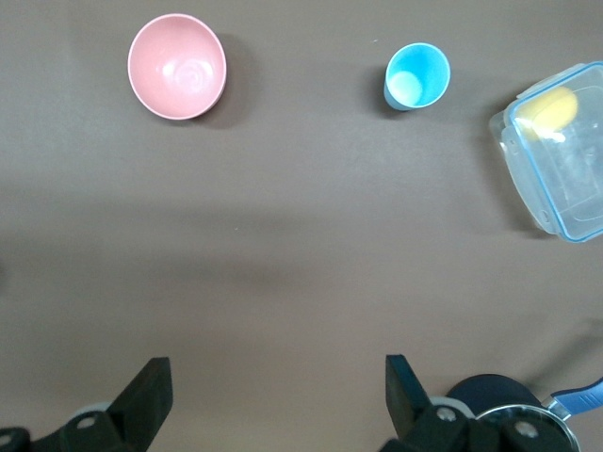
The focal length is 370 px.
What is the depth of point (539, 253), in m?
0.542
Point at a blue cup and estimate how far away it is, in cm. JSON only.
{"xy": [417, 74], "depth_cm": 50.9}
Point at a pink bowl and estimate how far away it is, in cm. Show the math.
Pixel: (176, 60)
Edges: (128, 66), (225, 66)
Size in pixels = 225 − 128 = 97 px
Real size ≈ 13.1 cm
Distance from the camera = focal length × real size ÷ size in pixels = 370 × 13.1 ÷ 97 = 50.0 cm
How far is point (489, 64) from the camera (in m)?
0.508
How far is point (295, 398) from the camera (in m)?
0.599
